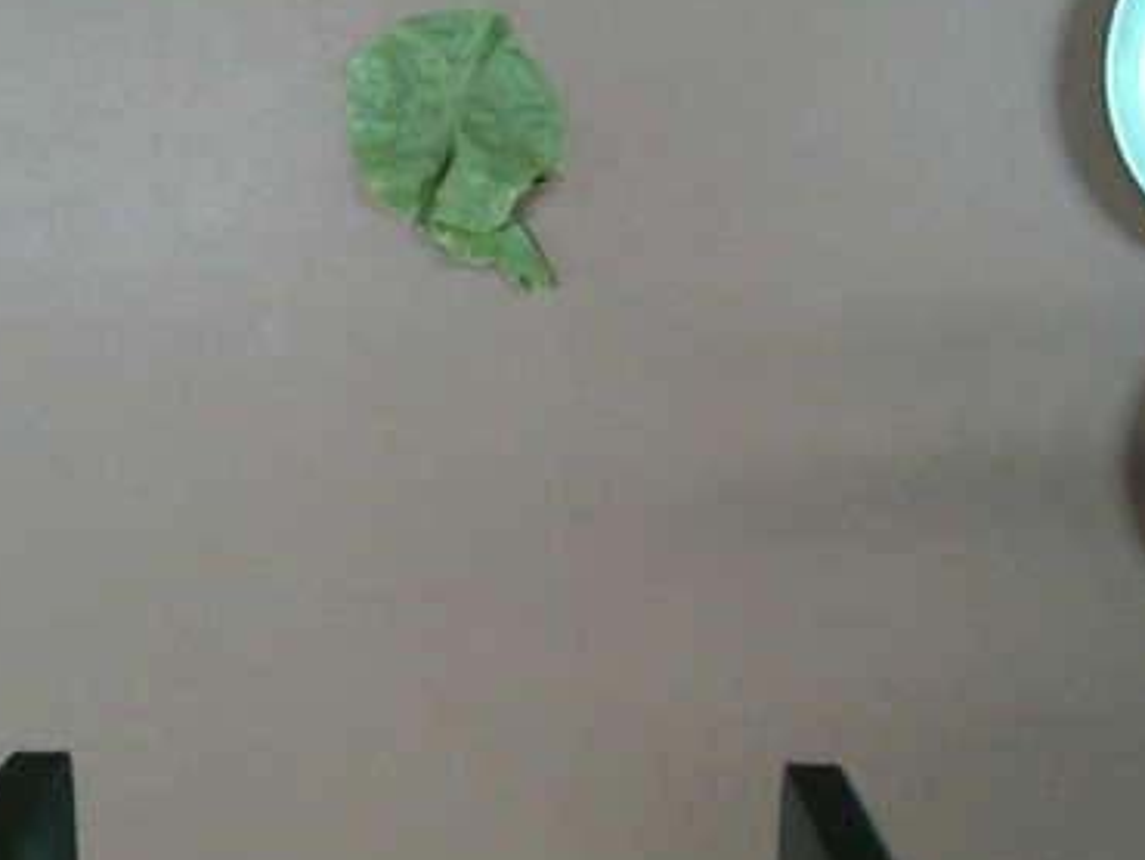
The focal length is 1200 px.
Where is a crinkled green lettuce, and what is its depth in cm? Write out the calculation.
Pixel: (456, 122)
Edges: (458, 10), (458, 258)
Span in pixels = 258 - 10 = 248 px
Real span: about 12.3 cm
Distance from the camera = focal length * real span / span in pixels = 1200 * 12.3 / 248 = 59.5 cm
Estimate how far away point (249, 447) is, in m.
0.628
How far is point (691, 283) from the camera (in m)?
0.614
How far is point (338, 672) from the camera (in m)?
0.642
